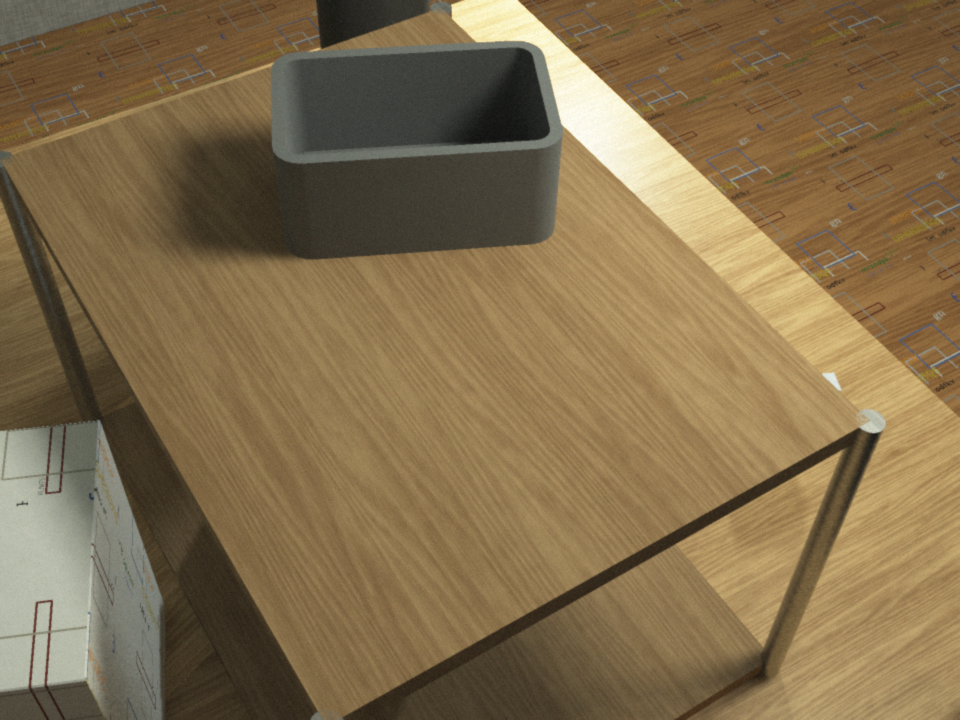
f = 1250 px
In this picture, how far from the camera is the bin at x=415, y=180? (Unit: cm)

65.2 cm

Can you estimate how wide the bin at x=415, y=180 actually is? (Unit: cm)

14.9 cm

